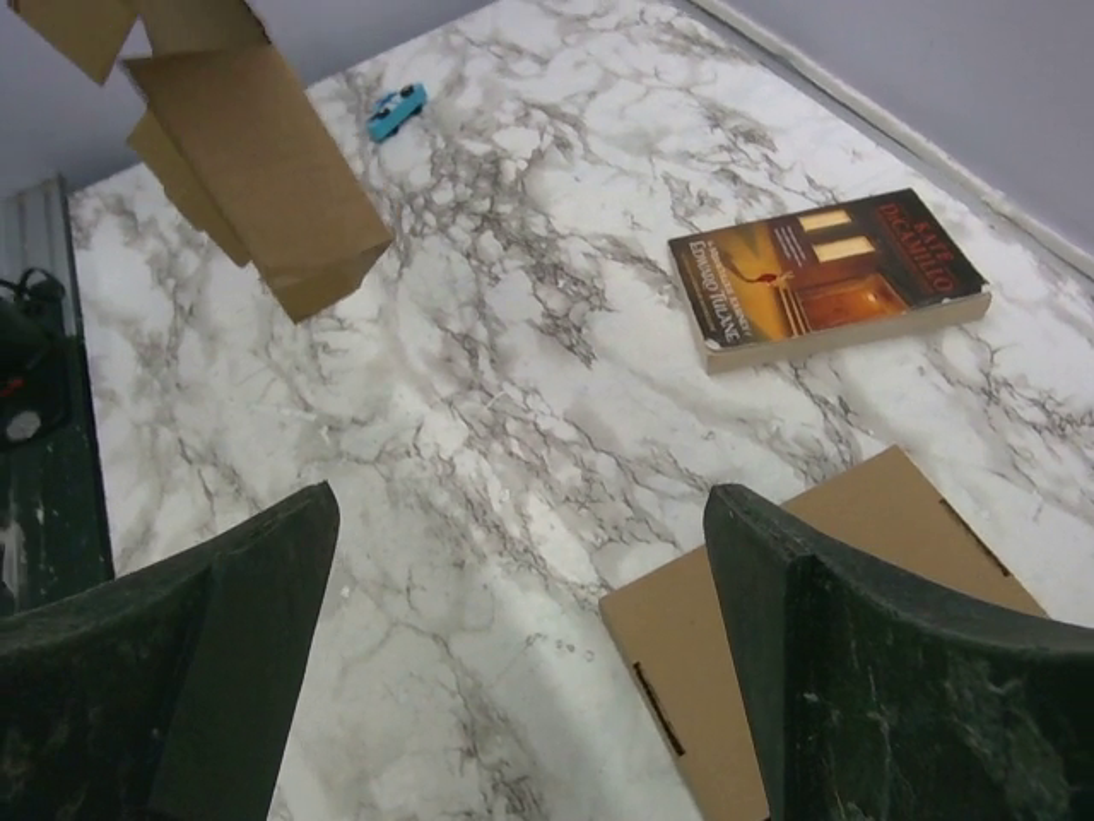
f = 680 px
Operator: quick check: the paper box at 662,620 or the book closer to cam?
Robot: paper box
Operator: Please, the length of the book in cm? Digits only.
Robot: 19.6
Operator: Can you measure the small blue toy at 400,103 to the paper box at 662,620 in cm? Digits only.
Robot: 59.3
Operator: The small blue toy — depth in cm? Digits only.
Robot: 70.3
